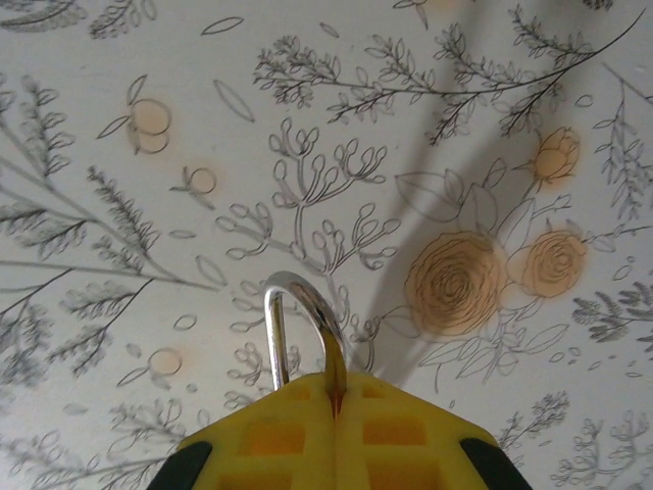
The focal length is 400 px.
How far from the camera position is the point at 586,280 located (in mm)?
150

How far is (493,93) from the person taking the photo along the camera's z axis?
0.124 metres

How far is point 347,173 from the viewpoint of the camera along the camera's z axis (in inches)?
4.63

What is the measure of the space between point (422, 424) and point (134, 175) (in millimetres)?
90

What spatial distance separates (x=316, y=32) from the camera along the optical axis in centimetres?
10.7

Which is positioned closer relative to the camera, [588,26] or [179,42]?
[179,42]

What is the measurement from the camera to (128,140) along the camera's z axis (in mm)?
101

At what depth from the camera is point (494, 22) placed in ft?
0.391

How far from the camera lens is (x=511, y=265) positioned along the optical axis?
14.0 cm

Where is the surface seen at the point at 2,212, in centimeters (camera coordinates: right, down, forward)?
(-8.1, -0.8, 9.8)

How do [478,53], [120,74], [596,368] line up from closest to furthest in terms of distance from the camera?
[120,74] → [478,53] → [596,368]

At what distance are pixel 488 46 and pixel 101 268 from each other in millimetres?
129

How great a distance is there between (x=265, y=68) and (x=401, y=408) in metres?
0.089

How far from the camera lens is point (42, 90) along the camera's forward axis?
94 millimetres

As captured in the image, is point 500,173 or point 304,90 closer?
point 304,90

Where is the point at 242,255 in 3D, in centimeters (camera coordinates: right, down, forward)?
(-2.5, 0.3, 11.5)

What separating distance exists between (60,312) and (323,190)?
0.260 feet
